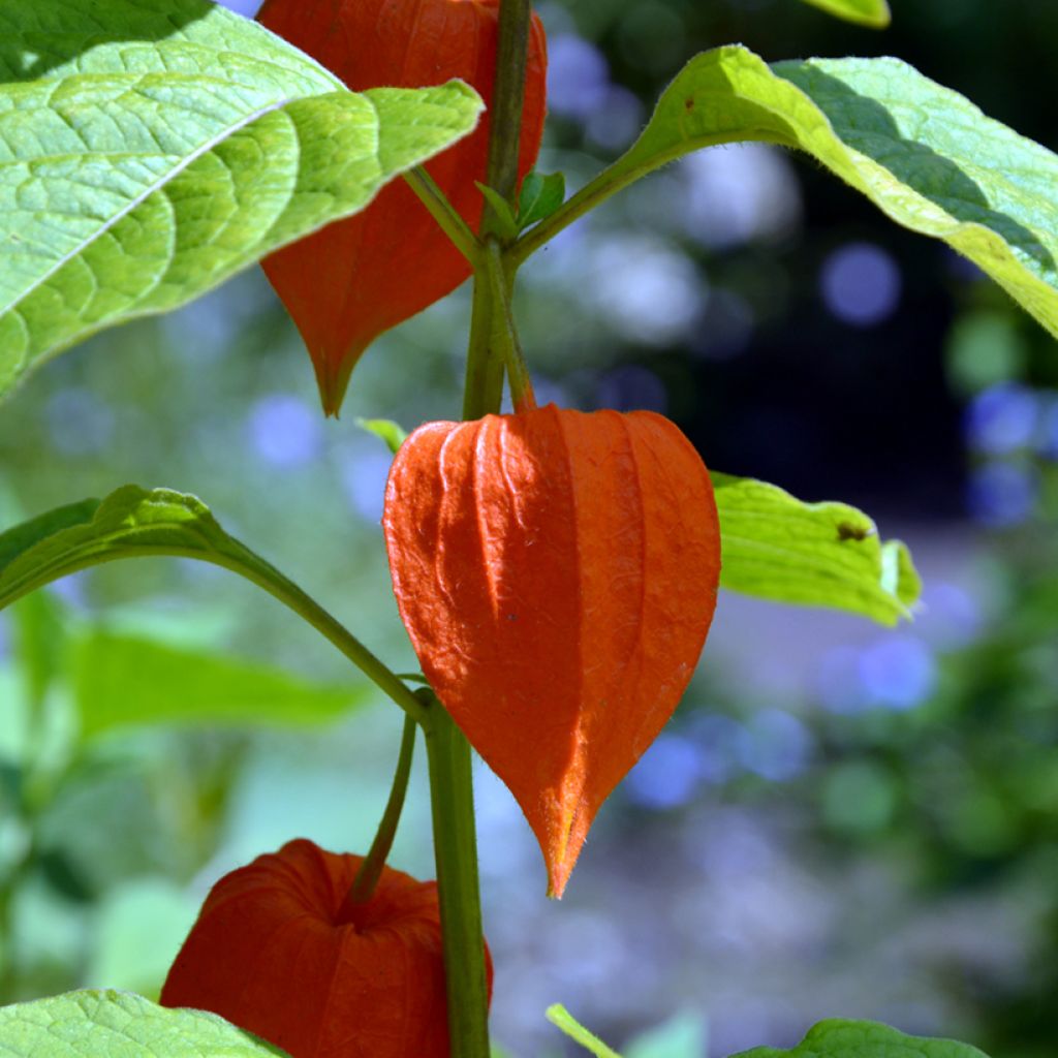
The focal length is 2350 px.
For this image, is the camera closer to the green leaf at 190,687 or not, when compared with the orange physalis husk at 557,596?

no

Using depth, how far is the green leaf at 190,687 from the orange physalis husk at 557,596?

22.7 centimeters or so.

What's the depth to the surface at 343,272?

Roughly 31.2 centimeters.

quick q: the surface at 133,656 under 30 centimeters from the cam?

no

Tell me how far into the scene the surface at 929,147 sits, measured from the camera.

That's 28.7 centimeters.

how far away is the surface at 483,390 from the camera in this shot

Its depth is about 30.5 centimeters.

